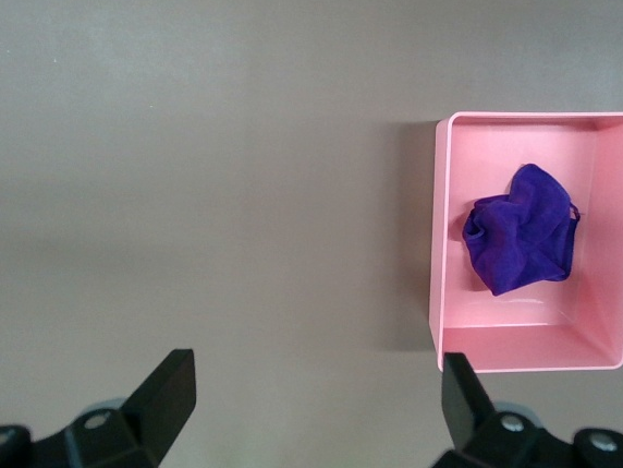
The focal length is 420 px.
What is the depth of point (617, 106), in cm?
56.4
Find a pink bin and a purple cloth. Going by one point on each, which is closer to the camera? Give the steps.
Pink bin: pixel (567, 325), depth: about 62.6 cm
Purple cloth: pixel (518, 232), depth: about 56.9 cm
Depths: 56.9 < 62.6
Closer: purple cloth
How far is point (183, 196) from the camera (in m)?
0.569
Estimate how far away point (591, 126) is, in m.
0.567
